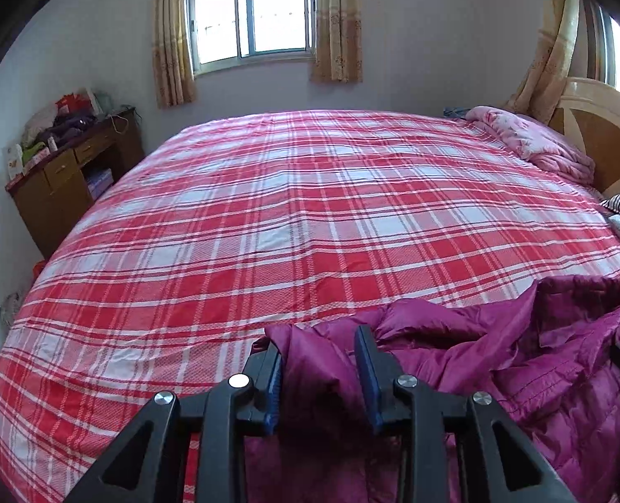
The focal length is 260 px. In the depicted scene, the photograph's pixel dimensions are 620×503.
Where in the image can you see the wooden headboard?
(599, 118)

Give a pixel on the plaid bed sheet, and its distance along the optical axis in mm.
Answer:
(317, 209), 386 mm

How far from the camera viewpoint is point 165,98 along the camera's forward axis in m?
1.511

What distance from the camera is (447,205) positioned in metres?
0.390

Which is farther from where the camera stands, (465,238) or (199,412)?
(465,238)

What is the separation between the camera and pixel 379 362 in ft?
0.283

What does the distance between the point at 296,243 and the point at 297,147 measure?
39.7cm

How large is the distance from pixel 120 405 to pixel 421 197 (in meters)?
0.515

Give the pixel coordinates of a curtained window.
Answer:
(251,18)

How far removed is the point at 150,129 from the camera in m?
1.738

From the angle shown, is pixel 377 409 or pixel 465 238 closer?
pixel 377 409

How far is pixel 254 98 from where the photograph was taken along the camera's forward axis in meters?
1.715

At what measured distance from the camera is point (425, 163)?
534 millimetres

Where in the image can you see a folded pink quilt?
(533, 143)

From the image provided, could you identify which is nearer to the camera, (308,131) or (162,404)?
(162,404)

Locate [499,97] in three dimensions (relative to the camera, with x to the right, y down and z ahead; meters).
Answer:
(1.649, -1.404, 1.479)

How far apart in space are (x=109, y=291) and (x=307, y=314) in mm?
282

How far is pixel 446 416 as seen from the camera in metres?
0.060

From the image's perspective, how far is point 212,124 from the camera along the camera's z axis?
1.028 m

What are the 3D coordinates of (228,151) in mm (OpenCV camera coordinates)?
(-231, -283, 656)

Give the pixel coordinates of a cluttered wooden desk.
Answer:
[69, 175]

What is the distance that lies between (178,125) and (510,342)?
7.724ft
